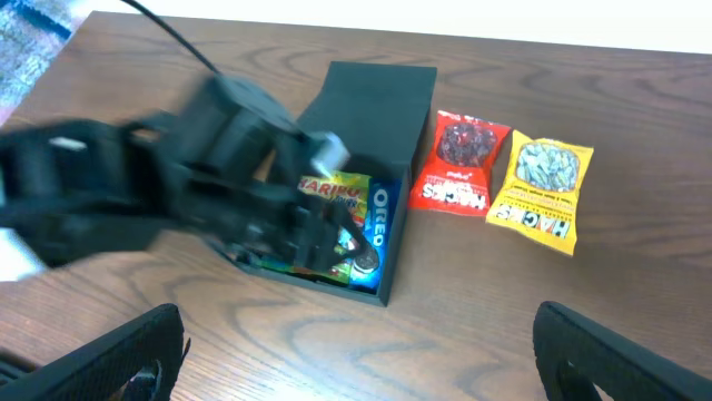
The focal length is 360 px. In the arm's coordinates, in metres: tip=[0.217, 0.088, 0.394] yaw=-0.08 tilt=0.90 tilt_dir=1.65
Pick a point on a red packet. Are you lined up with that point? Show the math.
Red packet: at (451, 188)
Going straight down, the gripper lands at: (416, 366)
Offset right in the image ≈ 0.065 m
Offset up in the image ≈ 0.232 m
Image right, in the arm's axes = (cos(yaw), sin(yaw)) = (cos(-0.08), sin(-0.08)) = (0.997, -0.080)
Image up, in the arm's axes = (-sin(yaw), cos(yaw)) = (0.080, 0.997)
Move = offset right * image right + offset up * image up = 0.065 * (0.997, -0.080) + 0.232 * (0.080, 0.997) = (0.083, 0.226) m
Goal = tip + move = (0.217, 0.088) + (0.083, 0.226) = (0.300, 0.314) m
Distance to move = sqrt(0.083^2 + 0.226^2) = 0.241 m
Lined up (within 0.02 m)? 0.241 >= 0.02, so no
